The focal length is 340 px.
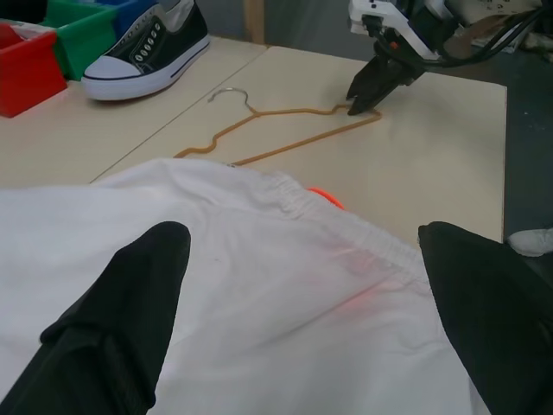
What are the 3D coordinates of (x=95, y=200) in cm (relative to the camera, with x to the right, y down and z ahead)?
(-16.3, -0.9, 30.8)

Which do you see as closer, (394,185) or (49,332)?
(49,332)

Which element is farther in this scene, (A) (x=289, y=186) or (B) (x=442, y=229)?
(A) (x=289, y=186)

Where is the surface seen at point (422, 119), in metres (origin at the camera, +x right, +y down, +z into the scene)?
(0.188, -0.117, 0.439)

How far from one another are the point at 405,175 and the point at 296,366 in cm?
23.3

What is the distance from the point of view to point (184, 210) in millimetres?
297

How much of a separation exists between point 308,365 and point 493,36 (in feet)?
1.152

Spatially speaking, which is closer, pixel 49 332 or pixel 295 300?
pixel 49 332

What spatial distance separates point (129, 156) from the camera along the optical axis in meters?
0.382

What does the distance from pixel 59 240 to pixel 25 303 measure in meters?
0.056

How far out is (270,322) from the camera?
23.1 cm

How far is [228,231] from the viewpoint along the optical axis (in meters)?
0.282

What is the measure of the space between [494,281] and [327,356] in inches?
6.62

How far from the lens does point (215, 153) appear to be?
0.386m

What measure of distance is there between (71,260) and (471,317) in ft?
0.918

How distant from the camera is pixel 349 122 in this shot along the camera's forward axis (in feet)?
1.423

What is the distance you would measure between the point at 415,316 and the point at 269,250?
116 mm

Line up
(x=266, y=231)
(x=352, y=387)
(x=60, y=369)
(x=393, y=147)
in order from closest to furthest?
(x=60, y=369)
(x=352, y=387)
(x=266, y=231)
(x=393, y=147)

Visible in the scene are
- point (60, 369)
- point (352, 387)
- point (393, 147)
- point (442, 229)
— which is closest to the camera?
point (60, 369)

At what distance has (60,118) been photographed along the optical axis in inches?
17.38

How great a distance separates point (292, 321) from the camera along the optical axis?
0.233 m

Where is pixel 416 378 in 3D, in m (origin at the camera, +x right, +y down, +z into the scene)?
(0.086, 0.104, 0.209)

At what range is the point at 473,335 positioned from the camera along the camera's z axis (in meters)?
0.076
